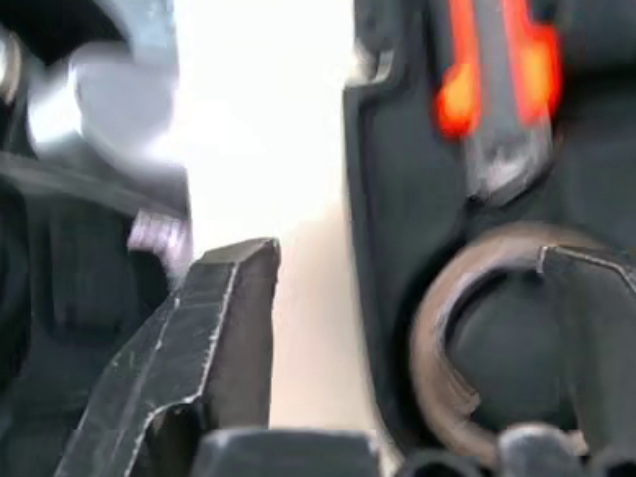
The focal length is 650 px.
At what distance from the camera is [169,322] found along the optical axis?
7.4 centimetres

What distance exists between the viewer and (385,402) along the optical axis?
5.84 inches

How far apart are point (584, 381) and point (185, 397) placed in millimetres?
62

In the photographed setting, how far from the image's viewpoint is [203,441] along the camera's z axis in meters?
0.06

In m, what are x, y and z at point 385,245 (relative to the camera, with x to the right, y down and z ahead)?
(0.017, 0.002, 0.158)

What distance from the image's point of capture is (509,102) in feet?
0.52

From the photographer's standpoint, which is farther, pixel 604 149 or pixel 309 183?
pixel 309 183

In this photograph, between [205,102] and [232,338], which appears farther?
[205,102]

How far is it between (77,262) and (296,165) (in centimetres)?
21.5

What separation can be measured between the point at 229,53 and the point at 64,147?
0.21 metres

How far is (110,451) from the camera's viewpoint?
2.48 inches

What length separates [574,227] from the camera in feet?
0.47

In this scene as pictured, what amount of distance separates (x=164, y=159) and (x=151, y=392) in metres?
0.35

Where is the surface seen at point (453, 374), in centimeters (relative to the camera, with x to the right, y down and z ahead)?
(3.1, 3.1, 14.6)

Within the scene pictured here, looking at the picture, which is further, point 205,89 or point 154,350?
point 205,89

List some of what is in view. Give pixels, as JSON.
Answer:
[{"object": "ring", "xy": [427, 347]}]

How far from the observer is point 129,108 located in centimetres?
40.4

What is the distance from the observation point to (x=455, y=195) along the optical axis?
0.516ft
